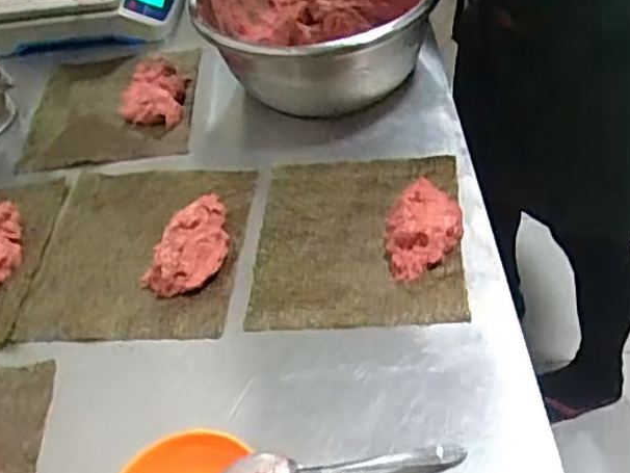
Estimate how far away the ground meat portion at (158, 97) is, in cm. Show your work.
Opposite edges: (161, 58), (148, 125)
True size: about 7.9 cm
Size in the image = sqrt((161 - 148)^2 + (125 - 58)^2) = 68 px
Focal length: about 730 px
Distance from the camera = focal length * true size / size in the image = 730 * 7.9 / 68 = 84.8 cm
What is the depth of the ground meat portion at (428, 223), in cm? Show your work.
Opposite edges: (419, 177), (419, 277)
True size: about 8.9 cm
Size in the image = 277 - 177 = 100 px
Distance from the camera = focal length * true size / size in the image = 730 * 8.9 / 100 = 65.0 cm
